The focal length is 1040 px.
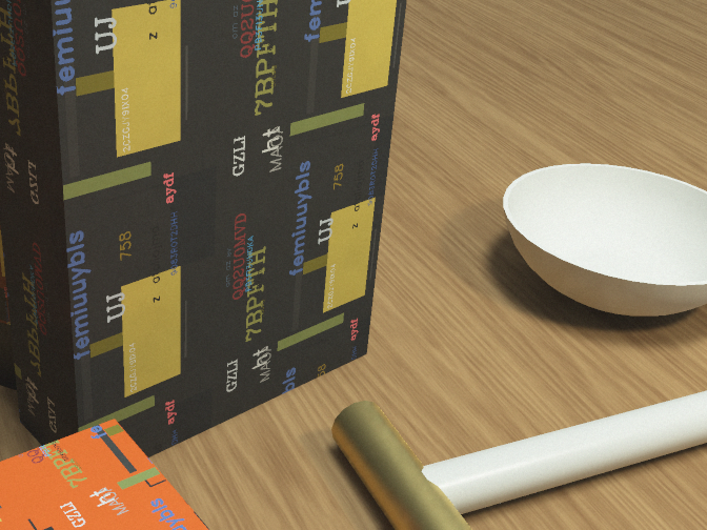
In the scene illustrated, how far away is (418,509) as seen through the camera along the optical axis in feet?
1.434

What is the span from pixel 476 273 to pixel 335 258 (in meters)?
0.167

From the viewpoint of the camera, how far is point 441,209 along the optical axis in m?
0.730

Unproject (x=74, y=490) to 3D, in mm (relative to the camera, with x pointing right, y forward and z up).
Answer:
(-102, 376, -82)

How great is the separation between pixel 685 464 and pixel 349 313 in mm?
183

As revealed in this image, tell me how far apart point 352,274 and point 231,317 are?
78mm

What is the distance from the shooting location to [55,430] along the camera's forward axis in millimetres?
466

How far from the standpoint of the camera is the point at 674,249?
0.682 meters

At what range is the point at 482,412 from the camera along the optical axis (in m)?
0.537

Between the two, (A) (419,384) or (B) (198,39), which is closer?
(B) (198,39)

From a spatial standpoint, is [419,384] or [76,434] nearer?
[76,434]

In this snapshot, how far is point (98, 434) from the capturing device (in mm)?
403

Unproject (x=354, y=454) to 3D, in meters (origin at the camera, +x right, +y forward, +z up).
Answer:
(0.000, 0.476, -0.087)

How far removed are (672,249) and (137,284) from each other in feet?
1.281

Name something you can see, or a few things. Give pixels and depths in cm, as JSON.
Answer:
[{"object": "bowl", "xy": [628, 238], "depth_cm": 69.7}]

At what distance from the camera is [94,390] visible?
1.449 feet

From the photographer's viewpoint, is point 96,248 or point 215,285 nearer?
point 96,248

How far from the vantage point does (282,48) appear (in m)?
0.432
